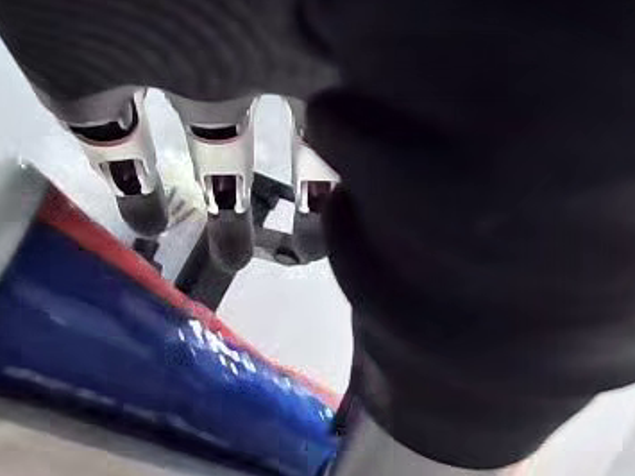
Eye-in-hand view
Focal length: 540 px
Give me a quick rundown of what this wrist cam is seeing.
A robot hand with dark fingertips and pale finger links reaches in from the top, and a big out-of-focus black part of it blocks most of the right side. A shiny blue object with a red edge lies across the lower left. The background is mostly white, with some dark bits visible behind the fingers.
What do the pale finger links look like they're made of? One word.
Plastic
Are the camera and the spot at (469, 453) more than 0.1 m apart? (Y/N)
N
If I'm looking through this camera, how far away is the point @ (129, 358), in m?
0.10
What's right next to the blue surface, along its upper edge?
A red strip runs along the upper edge of the blue surface.
